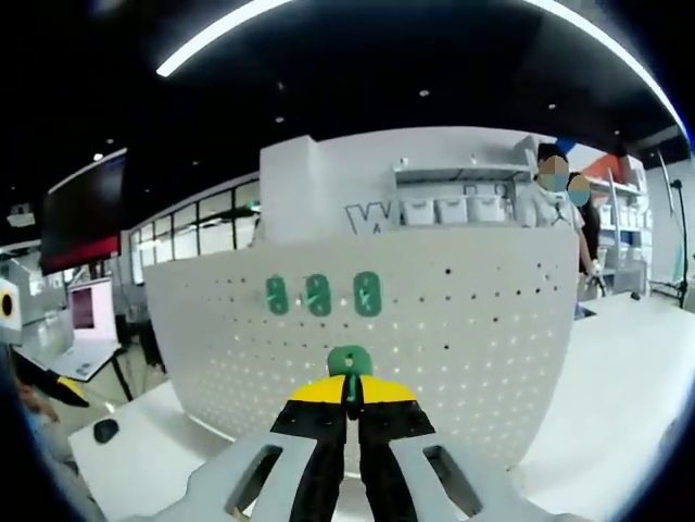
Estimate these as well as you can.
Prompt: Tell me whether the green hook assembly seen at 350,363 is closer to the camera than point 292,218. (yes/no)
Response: yes

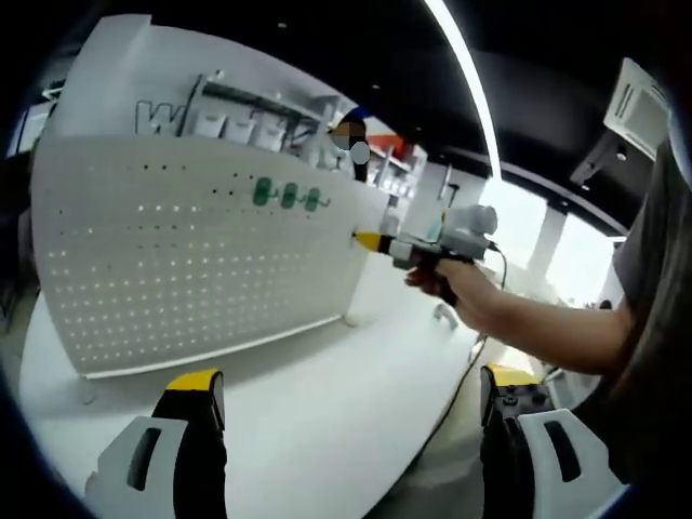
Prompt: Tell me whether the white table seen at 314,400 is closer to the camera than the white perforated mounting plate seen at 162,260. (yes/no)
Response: no

